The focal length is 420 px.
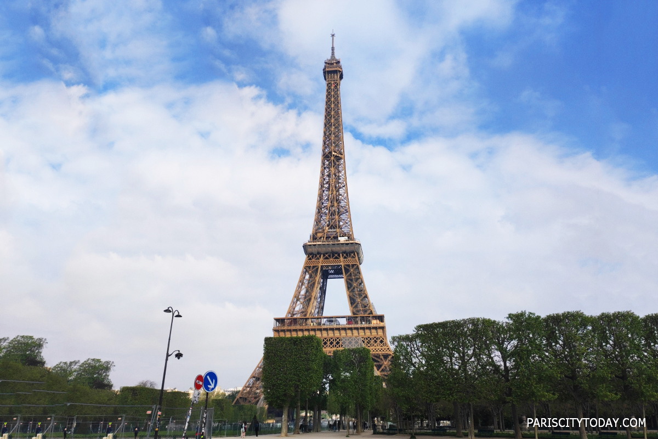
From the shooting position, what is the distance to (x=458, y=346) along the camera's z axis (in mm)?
35375

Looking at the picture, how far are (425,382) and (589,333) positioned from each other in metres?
13.2

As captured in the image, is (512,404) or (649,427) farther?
(649,427)

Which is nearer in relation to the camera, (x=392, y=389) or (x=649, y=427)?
(x=392, y=389)

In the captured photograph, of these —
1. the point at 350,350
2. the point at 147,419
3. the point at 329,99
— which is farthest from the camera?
the point at 329,99

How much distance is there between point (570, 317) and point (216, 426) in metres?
30.4

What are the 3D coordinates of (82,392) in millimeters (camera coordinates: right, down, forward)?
(-27935, 19545, 47625)

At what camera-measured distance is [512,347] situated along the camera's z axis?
33.2 meters

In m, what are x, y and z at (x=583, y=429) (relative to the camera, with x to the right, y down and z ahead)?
(16.63, 13.76, 27.50)

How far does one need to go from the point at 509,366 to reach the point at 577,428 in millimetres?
22608

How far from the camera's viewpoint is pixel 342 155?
71.8 metres

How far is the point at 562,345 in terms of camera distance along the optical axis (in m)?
31.3

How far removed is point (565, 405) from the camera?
49.5m

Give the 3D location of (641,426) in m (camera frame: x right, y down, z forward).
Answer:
(35.06, 23.14, 47.09)

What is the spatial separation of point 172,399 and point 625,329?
155ft

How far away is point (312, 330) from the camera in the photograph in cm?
5803

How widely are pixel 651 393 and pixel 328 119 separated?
5974 cm

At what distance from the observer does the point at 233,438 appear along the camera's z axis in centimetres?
3638

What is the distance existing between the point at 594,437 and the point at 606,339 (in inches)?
346

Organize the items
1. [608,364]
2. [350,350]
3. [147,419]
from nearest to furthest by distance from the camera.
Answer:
1. [608,364]
2. [147,419]
3. [350,350]

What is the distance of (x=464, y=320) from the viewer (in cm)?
3688

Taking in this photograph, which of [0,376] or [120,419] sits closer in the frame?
[120,419]

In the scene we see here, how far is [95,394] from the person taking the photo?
51.4m
